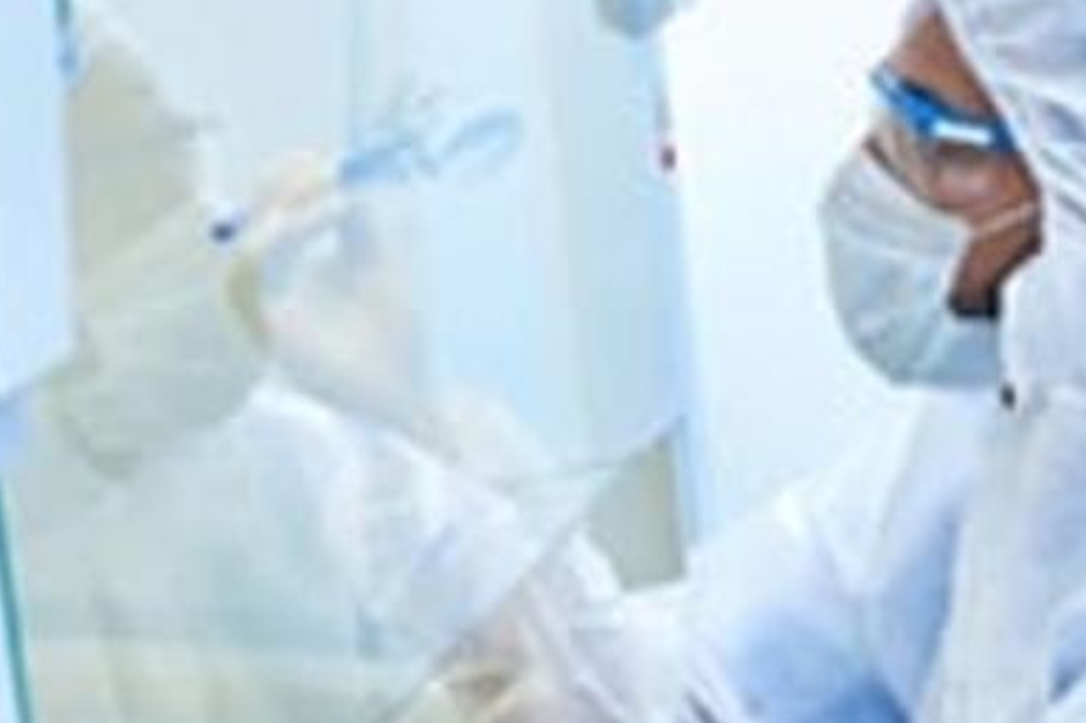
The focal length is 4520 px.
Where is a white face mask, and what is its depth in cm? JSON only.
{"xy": [904, 282], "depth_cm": 200.1}
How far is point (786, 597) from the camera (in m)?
2.20
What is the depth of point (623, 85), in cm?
223.1
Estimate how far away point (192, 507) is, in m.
1.73
